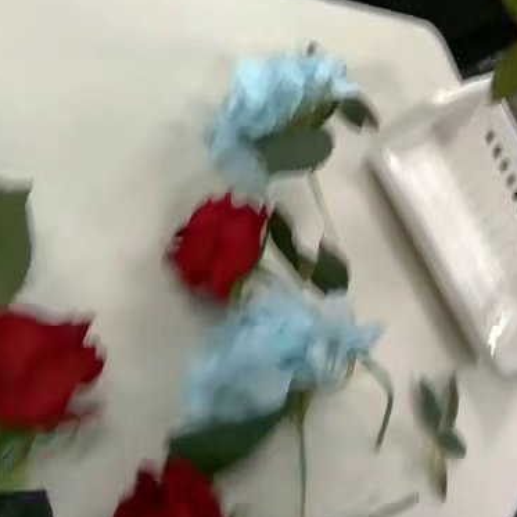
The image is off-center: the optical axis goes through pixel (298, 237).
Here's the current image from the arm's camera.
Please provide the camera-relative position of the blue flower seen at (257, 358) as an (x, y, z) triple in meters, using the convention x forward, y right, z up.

[0.380, -0.029, -0.085]

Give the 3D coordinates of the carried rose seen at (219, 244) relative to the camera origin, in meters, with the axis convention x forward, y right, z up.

[0.397, -0.058, -0.005]

